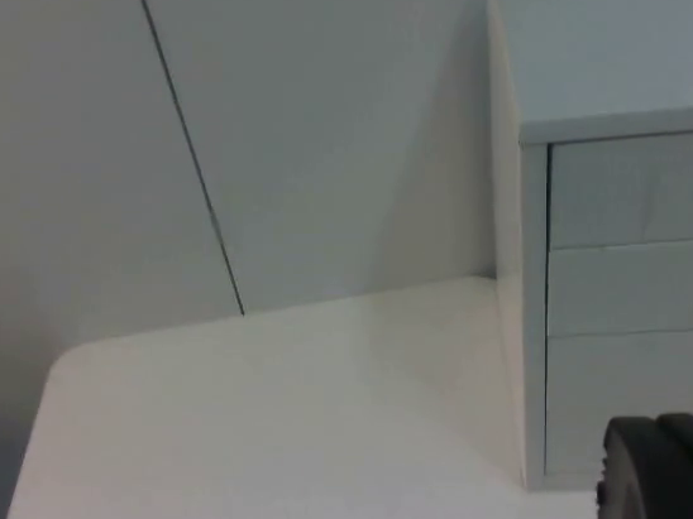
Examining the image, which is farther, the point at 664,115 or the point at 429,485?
the point at 429,485

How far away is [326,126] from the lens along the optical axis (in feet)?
2.420

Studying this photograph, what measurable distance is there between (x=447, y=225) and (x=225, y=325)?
271 mm

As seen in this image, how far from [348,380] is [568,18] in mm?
402

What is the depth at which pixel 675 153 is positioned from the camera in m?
0.456

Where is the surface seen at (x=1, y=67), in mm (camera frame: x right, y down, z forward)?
(-297, -166, 675)

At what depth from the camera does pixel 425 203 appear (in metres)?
0.807

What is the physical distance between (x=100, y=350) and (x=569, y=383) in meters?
0.525

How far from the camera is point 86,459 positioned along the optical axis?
742 mm

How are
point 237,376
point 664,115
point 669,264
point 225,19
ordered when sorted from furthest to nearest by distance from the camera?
1. point 237,376
2. point 225,19
3. point 669,264
4. point 664,115

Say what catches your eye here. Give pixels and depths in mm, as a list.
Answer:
- grey partition wall [257, 106]: 718 mm

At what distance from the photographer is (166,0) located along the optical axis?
651 mm

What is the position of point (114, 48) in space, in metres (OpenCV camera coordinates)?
(-0.200, -0.182, 0.673)

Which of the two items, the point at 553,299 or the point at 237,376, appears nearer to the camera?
the point at 553,299

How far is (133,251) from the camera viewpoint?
811 mm

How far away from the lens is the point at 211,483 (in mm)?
701

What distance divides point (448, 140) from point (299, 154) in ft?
0.482

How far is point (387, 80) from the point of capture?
2.340 ft
